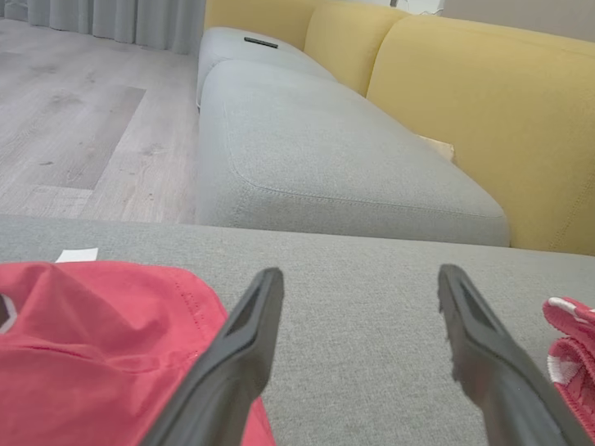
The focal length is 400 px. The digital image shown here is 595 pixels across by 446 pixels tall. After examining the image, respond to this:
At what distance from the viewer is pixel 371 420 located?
0.215 meters

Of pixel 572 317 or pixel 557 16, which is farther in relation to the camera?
pixel 557 16

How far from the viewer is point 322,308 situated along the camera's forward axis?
29.6cm

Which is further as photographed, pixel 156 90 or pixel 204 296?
pixel 156 90

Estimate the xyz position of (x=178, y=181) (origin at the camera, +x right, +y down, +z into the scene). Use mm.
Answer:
(-365, -129, 1330)

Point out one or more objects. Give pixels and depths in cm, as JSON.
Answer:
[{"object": "yellow backrest", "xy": [529, 120], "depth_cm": 77.4}]

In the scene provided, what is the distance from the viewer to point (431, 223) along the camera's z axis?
2.186 ft

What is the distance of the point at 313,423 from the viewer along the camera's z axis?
0.209m

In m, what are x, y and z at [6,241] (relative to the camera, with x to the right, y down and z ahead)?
(-0.214, 0.015, 0.325)

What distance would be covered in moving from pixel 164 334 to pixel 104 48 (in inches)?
127.04

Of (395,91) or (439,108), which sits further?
(395,91)

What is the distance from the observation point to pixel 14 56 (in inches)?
88.92

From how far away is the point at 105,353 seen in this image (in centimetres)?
21.2

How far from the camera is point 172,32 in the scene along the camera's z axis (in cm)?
339.6

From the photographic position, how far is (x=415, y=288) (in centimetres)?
34.4

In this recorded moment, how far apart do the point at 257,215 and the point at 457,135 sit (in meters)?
0.660

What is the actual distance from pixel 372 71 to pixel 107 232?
4.754 feet

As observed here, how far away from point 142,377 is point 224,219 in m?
0.424
